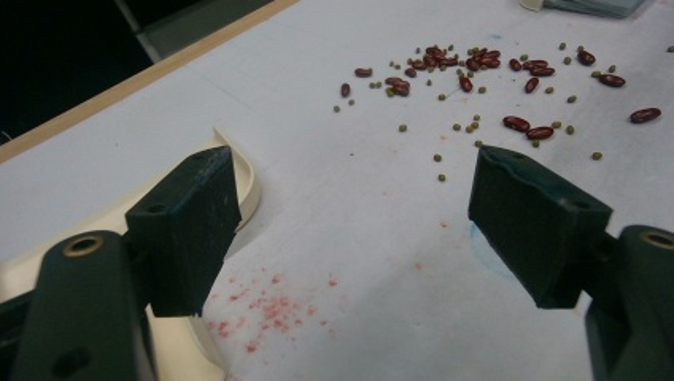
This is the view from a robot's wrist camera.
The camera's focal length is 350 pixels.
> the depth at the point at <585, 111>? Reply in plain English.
It's about 22.3 centimeters away.
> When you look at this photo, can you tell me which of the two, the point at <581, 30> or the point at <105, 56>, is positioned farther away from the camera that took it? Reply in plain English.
Looks like the point at <105, 56>.
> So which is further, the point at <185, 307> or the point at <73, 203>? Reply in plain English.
It would be the point at <73, 203>.
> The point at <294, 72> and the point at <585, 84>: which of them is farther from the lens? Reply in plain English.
The farther one is the point at <294, 72>.
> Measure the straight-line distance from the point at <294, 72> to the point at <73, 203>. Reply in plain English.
Roughly 22.0 centimeters.
